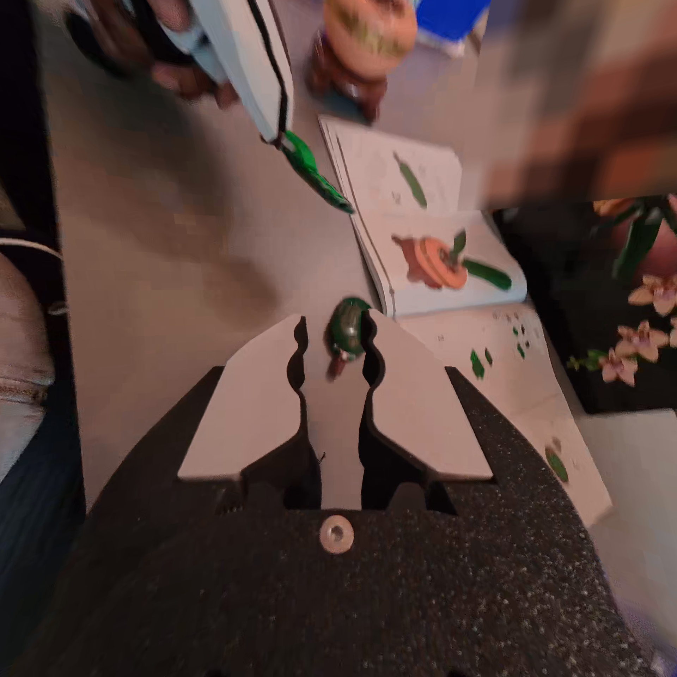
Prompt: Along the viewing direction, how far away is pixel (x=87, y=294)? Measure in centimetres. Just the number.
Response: 14.3

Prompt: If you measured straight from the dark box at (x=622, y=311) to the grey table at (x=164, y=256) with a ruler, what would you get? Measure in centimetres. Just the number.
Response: 35.4

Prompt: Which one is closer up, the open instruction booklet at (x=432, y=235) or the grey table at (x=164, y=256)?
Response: grey table

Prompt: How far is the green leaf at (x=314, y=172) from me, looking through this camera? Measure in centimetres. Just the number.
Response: 14.6

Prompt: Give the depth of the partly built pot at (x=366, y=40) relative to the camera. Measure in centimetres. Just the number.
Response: 22.6

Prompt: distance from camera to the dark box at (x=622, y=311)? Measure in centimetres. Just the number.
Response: 24.3

